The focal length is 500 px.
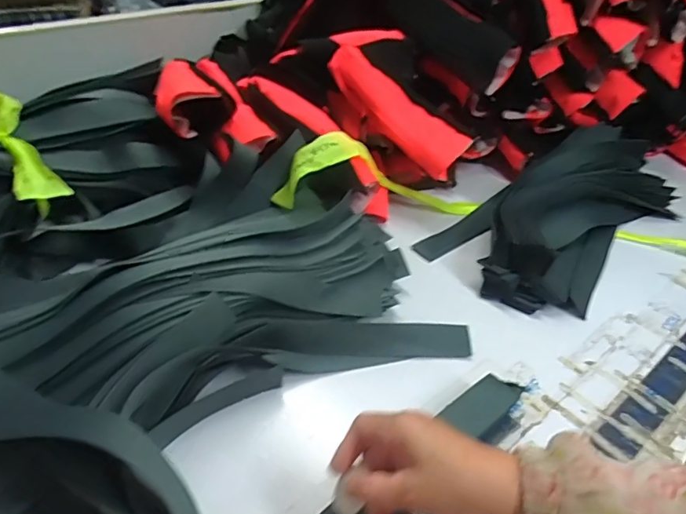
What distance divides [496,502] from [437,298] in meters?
0.333

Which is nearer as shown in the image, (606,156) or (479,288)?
(479,288)

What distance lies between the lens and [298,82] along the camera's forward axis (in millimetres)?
767

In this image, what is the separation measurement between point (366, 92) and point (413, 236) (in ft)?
0.708

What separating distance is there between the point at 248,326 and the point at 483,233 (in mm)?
368

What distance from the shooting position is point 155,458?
14.26 inches

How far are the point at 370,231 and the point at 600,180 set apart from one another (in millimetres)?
401

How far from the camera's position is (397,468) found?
0.347 m

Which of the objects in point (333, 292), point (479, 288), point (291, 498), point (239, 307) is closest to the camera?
point (291, 498)

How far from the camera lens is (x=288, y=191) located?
64.6 cm

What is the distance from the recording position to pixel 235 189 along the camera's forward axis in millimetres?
668

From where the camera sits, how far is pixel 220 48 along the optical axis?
85.0 cm

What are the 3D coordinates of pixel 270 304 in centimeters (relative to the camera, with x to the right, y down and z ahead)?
(-7.5, 4.9, 52.2)

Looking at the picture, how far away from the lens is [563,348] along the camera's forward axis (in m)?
0.584

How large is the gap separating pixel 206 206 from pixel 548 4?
524mm

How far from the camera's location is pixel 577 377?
549 millimetres

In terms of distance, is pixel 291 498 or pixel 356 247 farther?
pixel 356 247

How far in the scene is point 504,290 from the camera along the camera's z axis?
617 mm

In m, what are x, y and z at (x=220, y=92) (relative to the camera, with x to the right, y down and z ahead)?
(-0.155, -0.209, 0.654)

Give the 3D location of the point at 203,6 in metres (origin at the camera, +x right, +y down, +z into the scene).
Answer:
(-0.221, -0.397, 0.822)

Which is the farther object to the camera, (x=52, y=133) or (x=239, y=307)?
(x=52, y=133)

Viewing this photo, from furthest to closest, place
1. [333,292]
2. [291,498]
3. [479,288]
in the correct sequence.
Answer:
[479,288] > [333,292] > [291,498]

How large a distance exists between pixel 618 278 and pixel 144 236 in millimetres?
613
